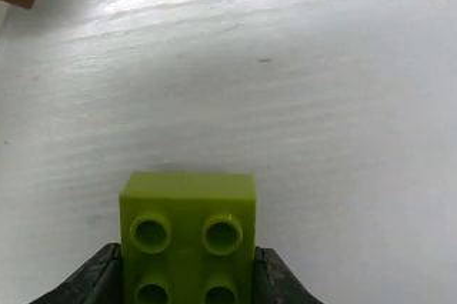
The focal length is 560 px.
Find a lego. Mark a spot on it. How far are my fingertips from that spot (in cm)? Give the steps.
Where the fingertips would meet: at (190, 259), depth ≈ 14.9 cm
Lego: at (187, 223), depth ≈ 13.1 cm
Forward = object depth − fingertip depth = 13.1 − 14.9 = -1.8 cm
Right of the fingertips ≈ 0.0 cm
Down from the fingertips ≈ -1.1 cm
Straight-line distance = √(forward² + right² + down²) = √((-1.8)² + 0.0² + (-1.1)²) = 2.1 cm
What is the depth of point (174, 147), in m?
0.170
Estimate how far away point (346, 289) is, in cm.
18.6
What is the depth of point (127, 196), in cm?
13.1
